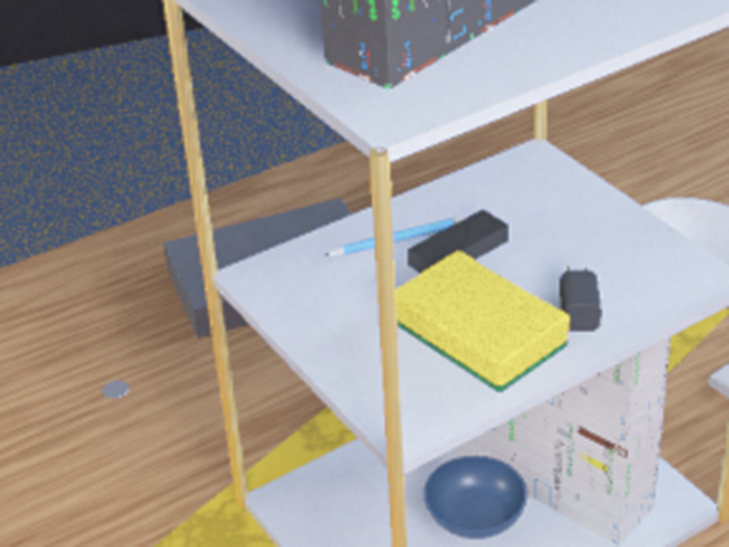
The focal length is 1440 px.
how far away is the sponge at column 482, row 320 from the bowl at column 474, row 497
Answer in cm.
approx. 28.4cm

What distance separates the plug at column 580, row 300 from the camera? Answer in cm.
approx. 102.9cm

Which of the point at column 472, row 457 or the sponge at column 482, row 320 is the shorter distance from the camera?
the sponge at column 482, row 320

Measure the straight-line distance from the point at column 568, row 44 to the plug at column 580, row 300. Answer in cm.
approx. 22.0cm

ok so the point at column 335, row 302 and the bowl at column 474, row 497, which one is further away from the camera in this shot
the bowl at column 474, row 497

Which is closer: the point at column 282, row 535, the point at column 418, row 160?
the point at column 282, row 535

